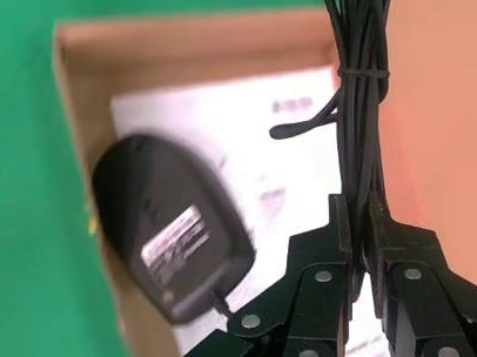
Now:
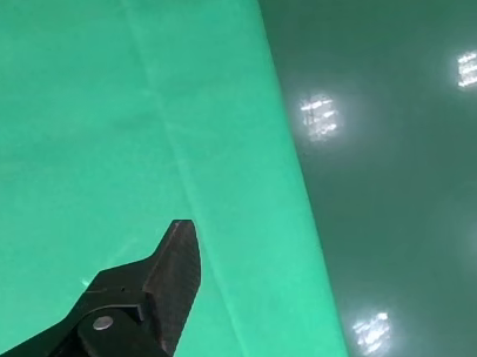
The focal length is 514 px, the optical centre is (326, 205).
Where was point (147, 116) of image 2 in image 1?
out of view
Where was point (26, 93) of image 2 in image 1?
out of view
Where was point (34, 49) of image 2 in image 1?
out of view
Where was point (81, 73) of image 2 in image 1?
out of view
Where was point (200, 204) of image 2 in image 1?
out of view
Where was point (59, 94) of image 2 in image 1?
out of view
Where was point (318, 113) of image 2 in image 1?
out of view
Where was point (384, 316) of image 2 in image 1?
out of view
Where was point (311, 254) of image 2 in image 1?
out of view
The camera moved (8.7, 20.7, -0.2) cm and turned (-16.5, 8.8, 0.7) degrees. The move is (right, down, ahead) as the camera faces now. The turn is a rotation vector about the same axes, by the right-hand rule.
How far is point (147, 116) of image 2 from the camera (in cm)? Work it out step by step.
Same point in image 1: out of view, so can't triangulate
Depth: about 36.9 cm
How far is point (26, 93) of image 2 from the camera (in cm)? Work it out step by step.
Same point in image 1: out of view, so can't triangulate
Depth: about 31.9 cm
